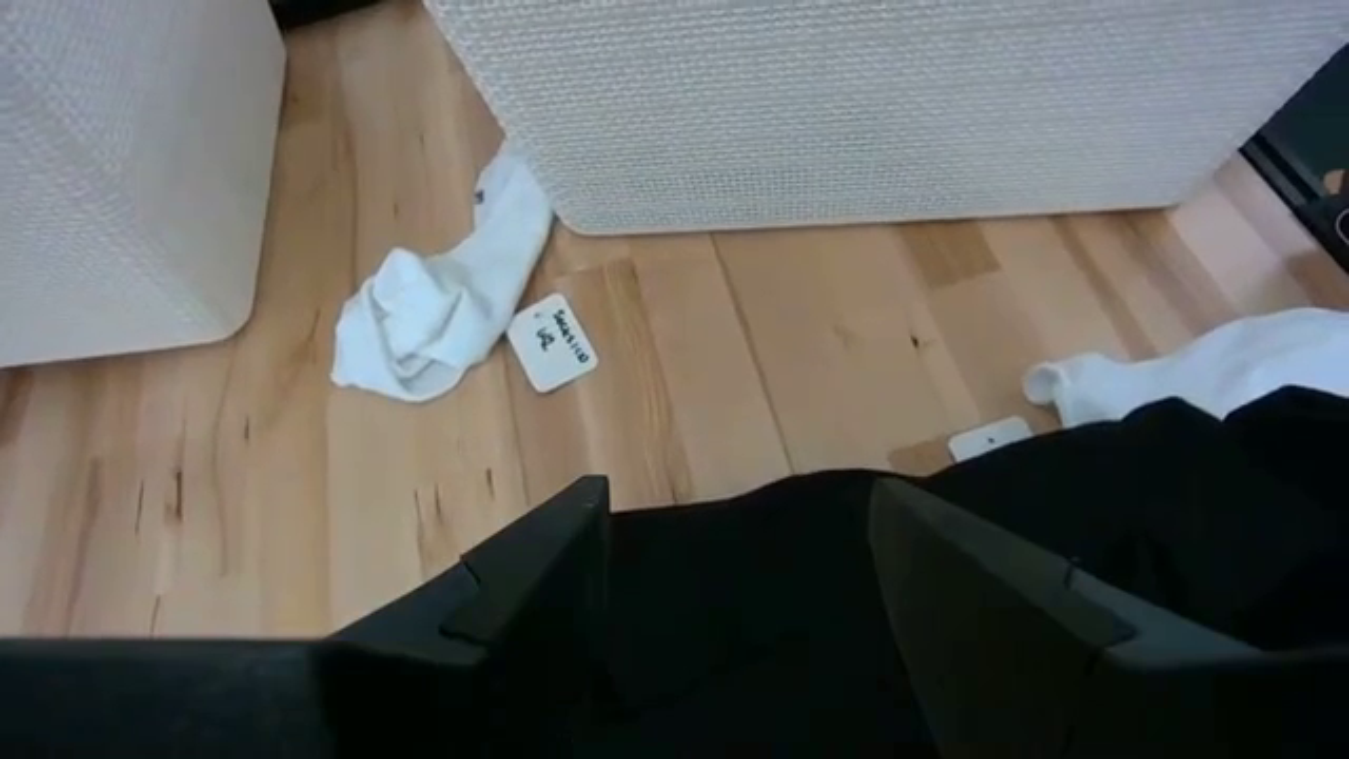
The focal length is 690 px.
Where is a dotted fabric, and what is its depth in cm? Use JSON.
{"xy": [700, 114], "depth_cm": 29.1}
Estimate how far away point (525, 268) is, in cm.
37.1
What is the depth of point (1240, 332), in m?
0.295
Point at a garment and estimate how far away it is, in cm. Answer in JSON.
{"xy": [424, 319], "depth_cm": 34.6}
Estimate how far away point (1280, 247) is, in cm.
32.6
